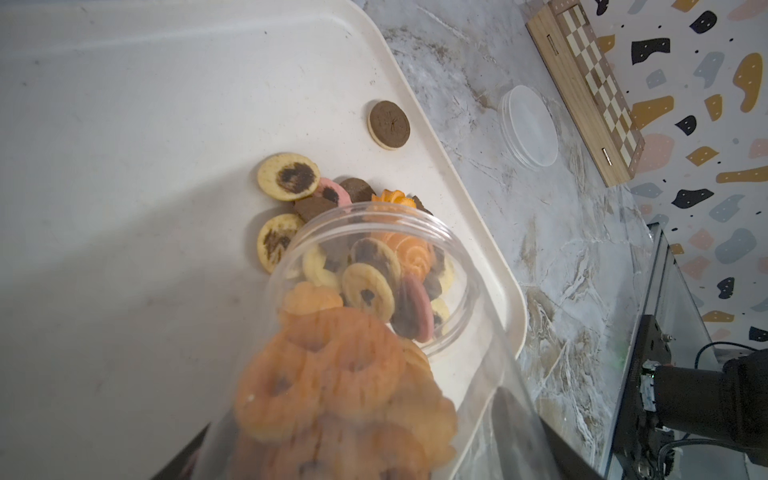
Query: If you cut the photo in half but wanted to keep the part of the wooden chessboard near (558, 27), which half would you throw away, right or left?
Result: left
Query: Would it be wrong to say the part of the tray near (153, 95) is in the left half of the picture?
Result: no
